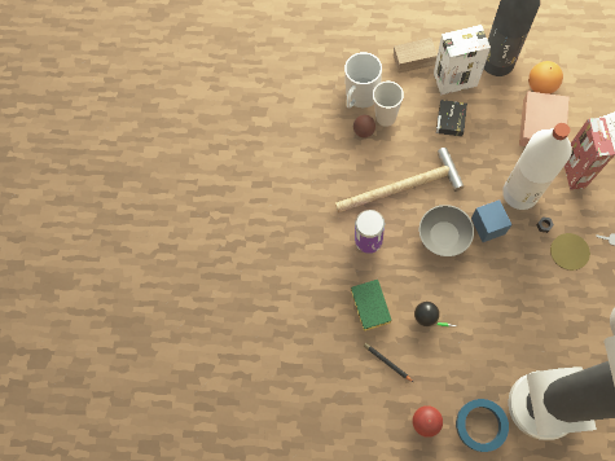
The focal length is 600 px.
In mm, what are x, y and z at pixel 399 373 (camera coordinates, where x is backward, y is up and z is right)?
(-1321, -317, 205)

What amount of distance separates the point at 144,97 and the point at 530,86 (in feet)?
3.274

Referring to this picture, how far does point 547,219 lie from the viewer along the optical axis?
55.35 inches

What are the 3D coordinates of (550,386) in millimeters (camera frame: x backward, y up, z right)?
(-1107, -294, 459)

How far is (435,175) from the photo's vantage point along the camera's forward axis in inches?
57.43

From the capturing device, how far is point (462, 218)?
1.415 m

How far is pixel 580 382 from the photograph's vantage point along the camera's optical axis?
3.037ft

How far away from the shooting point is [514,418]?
4.119 feet

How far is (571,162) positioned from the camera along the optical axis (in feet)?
4.653

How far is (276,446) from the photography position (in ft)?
4.263

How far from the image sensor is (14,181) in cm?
156.7
